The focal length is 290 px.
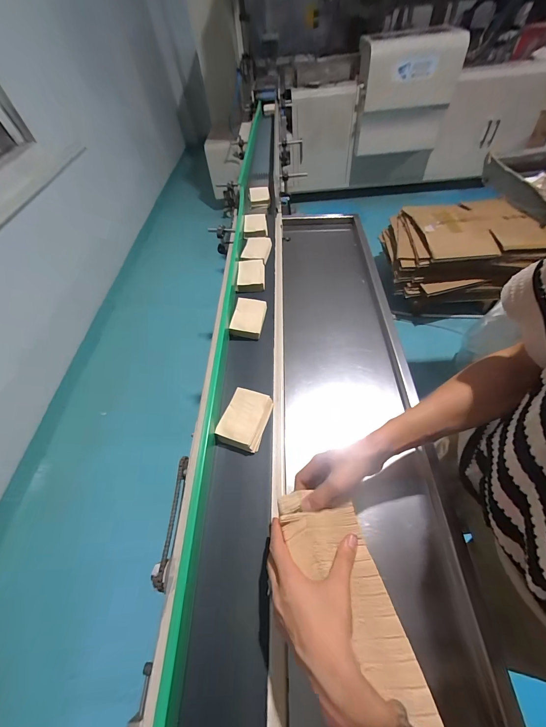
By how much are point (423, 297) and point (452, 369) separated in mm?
428

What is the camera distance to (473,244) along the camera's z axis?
4.832 ft

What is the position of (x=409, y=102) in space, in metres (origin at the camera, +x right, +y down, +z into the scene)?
(0.936, -1.787, 1.956)

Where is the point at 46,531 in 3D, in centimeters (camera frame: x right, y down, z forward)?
(-79.9, 59.3, 100.7)

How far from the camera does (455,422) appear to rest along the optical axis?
0.366 meters

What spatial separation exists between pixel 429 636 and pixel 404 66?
2890mm

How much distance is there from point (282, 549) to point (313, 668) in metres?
0.107

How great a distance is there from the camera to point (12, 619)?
2.912ft

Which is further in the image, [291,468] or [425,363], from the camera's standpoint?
[425,363]

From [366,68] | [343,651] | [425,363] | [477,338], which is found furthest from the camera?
[366,68]

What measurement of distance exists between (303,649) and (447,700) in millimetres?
366

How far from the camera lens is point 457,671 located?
44.1 centimetres

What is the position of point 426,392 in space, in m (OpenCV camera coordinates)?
(0.833, 0.158, 1.546)

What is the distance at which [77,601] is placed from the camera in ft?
3.195

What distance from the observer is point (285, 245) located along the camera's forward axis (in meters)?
0.967

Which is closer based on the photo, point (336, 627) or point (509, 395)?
point (336, 627)

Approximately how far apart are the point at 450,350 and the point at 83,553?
1914 mm

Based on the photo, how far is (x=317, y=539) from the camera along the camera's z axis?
0.364 metres

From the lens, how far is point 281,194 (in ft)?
3.401

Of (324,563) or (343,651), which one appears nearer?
(343,651)

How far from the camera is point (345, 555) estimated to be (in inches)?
13.14

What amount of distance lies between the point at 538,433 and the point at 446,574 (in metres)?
0.440

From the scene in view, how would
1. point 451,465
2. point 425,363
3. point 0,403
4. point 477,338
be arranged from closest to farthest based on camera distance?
point 451,465
point 0,403
point 477,338
point 425,363
